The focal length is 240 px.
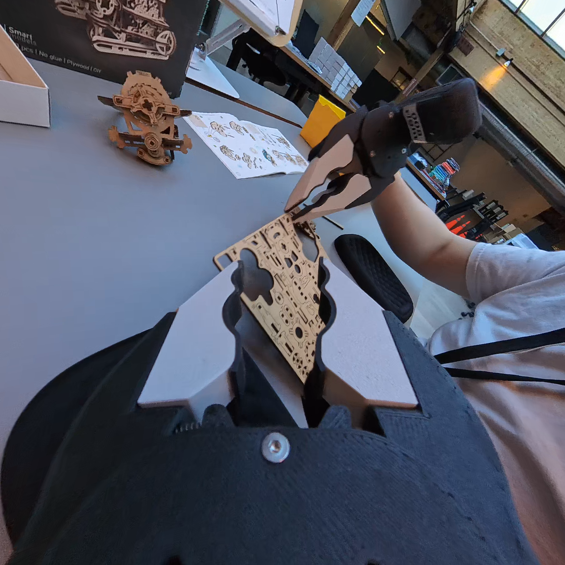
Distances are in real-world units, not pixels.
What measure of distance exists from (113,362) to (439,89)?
319 mm

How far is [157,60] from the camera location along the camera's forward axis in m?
0.303

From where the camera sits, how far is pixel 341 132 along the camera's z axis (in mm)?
248

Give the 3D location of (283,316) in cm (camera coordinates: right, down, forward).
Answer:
(0.1, 2.9, 20.0)

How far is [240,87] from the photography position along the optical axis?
0.598 m

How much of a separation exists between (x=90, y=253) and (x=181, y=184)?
0.135 meters

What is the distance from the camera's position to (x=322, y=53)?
8.832 ft

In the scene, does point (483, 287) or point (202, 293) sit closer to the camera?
point (202, 293)

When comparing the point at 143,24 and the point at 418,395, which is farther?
the point at 143,24

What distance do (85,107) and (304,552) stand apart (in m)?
0.364

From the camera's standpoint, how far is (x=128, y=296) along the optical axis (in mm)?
167

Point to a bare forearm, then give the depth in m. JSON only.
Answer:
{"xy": [418, 244], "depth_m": 0.450}

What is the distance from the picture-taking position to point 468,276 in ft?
1.384

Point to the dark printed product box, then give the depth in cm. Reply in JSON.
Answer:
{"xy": [101, 33], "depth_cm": 25.1}

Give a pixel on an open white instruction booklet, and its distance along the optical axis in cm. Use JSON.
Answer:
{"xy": [247, 146], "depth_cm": 41.1}

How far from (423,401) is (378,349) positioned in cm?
1.8

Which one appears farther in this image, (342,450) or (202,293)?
(202,293)

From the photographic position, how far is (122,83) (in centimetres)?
30.0

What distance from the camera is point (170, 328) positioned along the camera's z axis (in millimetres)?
86

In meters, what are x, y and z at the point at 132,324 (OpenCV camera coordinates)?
(-0.100, 0.028, 0.158)

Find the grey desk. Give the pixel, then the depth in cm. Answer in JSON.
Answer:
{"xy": [91, 229], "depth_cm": 17.7}
